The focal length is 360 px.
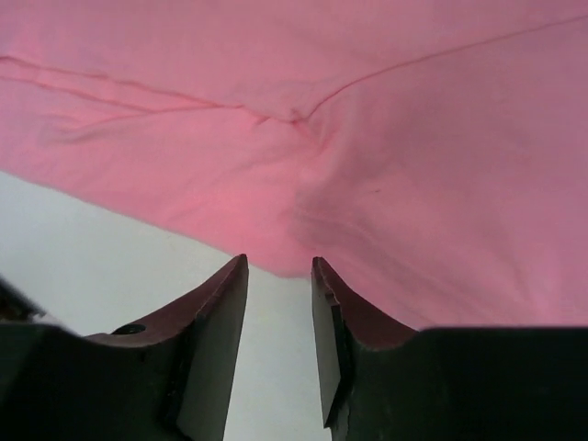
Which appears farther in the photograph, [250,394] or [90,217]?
[90,217]

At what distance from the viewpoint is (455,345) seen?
0.03 m

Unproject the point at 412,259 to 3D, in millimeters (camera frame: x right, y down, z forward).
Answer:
(65, 18, 198)

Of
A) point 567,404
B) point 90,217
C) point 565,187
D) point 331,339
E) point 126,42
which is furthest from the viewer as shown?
point 90,217

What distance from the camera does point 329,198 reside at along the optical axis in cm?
20.9

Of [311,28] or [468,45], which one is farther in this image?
[311,28]

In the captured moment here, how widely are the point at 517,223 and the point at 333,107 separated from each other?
11.0 centimetres

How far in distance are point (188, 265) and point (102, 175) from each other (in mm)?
108

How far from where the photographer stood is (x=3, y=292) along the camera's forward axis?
0.40 metres

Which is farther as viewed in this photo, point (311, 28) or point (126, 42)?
point (126, 42)

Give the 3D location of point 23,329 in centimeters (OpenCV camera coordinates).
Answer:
(-2.6, 1.0, 3.4)

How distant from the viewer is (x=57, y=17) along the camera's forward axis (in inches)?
10.87

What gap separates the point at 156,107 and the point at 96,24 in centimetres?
8.1

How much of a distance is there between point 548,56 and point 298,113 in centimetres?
11.9

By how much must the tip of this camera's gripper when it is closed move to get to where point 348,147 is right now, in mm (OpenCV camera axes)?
(36, -59, 47)

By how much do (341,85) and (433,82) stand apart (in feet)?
0.15

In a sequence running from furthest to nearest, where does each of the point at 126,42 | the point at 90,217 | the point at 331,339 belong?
the point at 90,217 → the point at 126,42 → the point at 331,339

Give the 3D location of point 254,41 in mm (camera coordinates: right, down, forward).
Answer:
(-23, -107, 207)

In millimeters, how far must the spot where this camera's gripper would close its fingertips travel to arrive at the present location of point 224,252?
114

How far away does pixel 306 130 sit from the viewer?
20.5cm

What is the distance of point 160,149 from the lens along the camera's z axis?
0.26m

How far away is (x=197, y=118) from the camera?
0.779ft

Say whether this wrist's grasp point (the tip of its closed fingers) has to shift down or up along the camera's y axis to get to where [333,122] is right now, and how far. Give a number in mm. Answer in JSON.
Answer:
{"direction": "up", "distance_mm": 73}

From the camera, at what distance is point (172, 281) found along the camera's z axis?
285 mm

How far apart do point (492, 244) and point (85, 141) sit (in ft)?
1.00

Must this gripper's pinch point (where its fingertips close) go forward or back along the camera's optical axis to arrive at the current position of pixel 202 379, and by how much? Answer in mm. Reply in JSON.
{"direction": "back", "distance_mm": 75}

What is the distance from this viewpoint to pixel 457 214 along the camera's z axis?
18.3 centimetres
